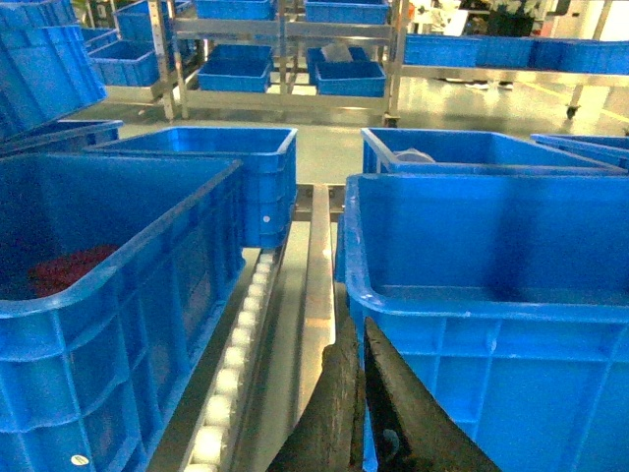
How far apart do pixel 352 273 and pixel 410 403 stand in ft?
0.59

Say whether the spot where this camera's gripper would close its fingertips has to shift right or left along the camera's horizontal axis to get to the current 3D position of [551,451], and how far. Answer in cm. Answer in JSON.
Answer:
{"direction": "right", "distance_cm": 13.8}

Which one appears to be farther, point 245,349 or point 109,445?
point 245,349

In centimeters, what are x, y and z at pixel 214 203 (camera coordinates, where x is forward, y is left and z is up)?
(46.5, 12.8, 5.0)

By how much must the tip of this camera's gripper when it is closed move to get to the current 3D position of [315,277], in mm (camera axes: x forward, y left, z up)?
(527, 22, -28)

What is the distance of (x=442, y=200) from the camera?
20.39 inches

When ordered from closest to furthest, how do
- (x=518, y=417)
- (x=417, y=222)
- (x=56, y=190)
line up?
(x=518, y=417)
(x=417, y=222)
(x=56, y=190)

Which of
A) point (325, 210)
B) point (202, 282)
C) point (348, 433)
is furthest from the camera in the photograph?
point (325, 210)

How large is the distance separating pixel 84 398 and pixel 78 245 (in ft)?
1.66

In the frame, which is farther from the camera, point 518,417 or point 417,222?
point 417,222

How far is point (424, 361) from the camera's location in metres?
0.23

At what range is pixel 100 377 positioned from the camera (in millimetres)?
240

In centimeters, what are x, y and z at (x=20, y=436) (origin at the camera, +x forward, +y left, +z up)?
(22.4, 17.2, -10.8)

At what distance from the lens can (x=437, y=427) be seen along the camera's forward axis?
6.8 cm

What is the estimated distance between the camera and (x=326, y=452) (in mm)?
64

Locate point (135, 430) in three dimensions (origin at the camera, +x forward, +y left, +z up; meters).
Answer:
(0.279, 0.134, -0.131)

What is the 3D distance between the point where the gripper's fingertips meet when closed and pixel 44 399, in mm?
212

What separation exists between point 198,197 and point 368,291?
0.23 metres

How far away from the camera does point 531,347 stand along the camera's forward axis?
0.722 ft

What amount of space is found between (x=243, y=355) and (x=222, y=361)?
25 mm

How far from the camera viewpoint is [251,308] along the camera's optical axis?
0.53 meters

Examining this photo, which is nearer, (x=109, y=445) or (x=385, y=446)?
(x=385, y=446)

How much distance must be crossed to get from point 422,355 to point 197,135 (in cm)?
94.9

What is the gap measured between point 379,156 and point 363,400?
2.064 ft

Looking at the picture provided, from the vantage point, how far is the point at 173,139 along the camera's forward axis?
3.243 feet

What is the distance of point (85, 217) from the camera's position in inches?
24.92

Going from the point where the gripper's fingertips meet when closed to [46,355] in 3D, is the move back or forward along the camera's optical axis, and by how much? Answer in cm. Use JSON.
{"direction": "forward", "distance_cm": 10.1}
